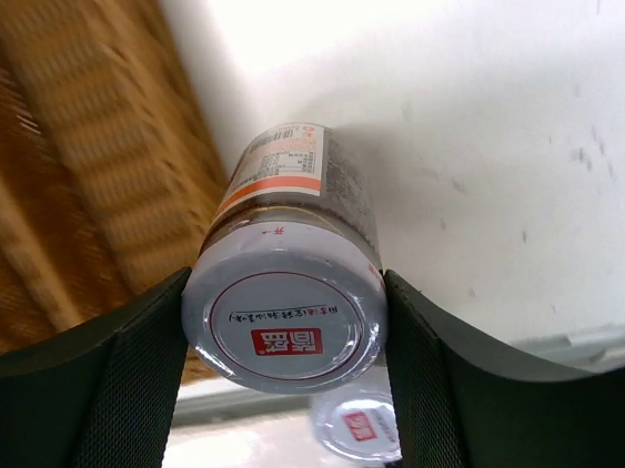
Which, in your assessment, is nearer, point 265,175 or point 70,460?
point 70,460

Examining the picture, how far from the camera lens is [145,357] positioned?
0.103 metres

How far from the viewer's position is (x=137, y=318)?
98 mm

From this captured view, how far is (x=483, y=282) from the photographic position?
288mm

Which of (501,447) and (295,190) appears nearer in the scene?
(501,447)

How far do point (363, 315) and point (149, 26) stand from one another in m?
0.175

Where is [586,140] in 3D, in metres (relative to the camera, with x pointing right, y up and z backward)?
(0.153, 0.052, -0.242)

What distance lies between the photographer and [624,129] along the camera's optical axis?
0.238 metres

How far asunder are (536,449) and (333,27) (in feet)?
0.724

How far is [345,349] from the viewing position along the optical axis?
124 millimetres

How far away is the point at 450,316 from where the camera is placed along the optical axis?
0.102 m

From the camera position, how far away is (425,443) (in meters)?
0.093

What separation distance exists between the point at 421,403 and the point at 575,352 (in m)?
0.271

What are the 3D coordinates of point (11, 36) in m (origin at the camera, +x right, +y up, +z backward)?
(-0.166, 0.110, -0.235)

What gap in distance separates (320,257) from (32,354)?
65 mm

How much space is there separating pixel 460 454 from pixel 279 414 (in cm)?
31.3

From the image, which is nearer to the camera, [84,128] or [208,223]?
[208,223]

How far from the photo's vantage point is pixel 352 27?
0.227m

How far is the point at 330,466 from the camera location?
374 mm

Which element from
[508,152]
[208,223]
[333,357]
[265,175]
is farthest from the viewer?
[508,152]

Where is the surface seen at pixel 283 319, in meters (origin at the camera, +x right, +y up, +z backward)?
(-0.008, -0.024, -0.120)

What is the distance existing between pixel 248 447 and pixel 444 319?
13.06 inches

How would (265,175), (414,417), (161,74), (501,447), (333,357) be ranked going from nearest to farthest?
(501,447), (414,417), (333,357), (265,175), (161,74)
